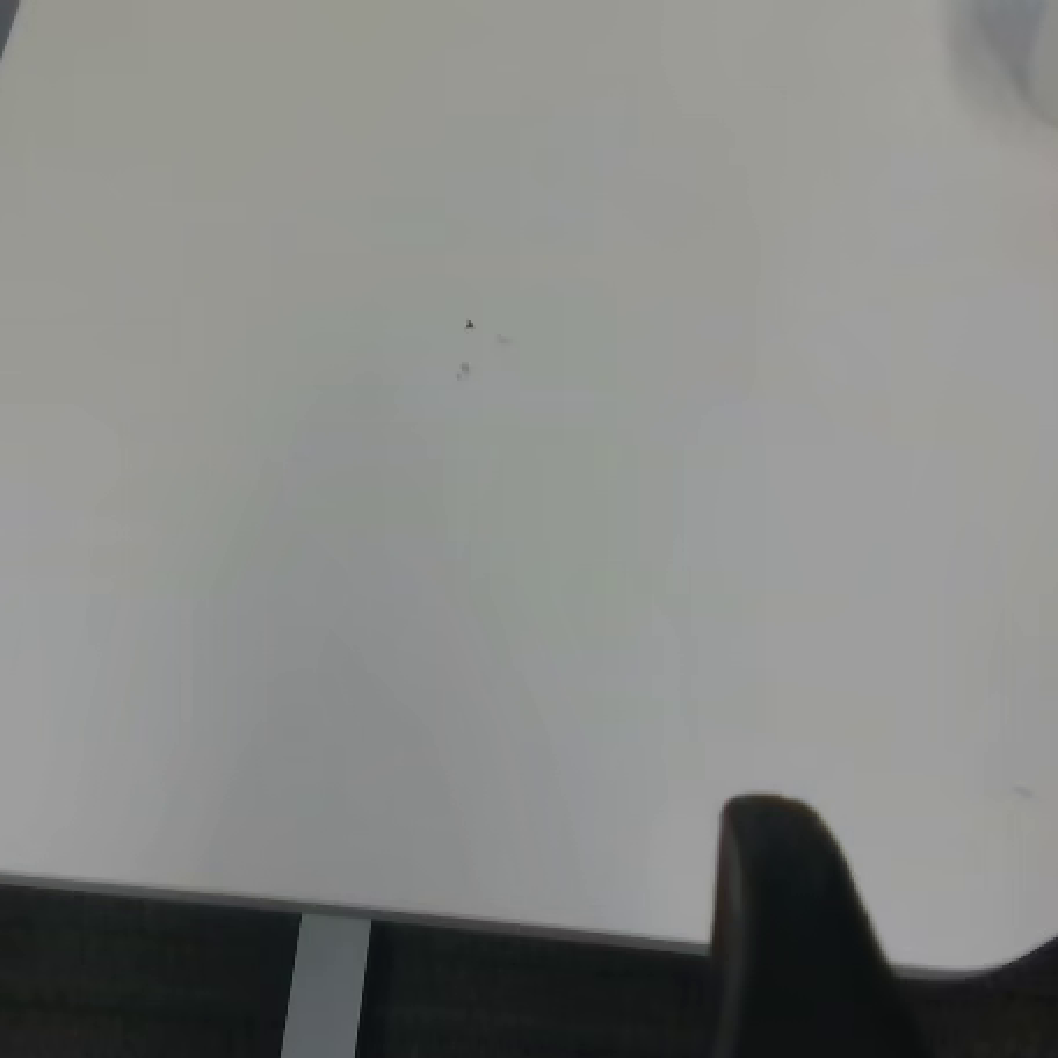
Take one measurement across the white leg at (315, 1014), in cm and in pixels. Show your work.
True span ≈ 6.2 cm
Edges: (288, 1011), (359, 1020)
Apparent span = √((359 - 288)² + (1020 - 1011)²) = 72 px
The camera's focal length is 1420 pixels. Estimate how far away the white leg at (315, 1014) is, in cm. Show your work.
Distance = focal length × true span / apparent span = 1420 × 6.2 / 72 = 122.3 cm
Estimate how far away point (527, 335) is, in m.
0.563
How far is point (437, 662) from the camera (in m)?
0.504
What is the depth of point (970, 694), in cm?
49.5
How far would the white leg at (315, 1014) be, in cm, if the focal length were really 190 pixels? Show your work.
Distance = focal length × true span / apparent span = 190 × 6.2 / 72 = 16.4 cm
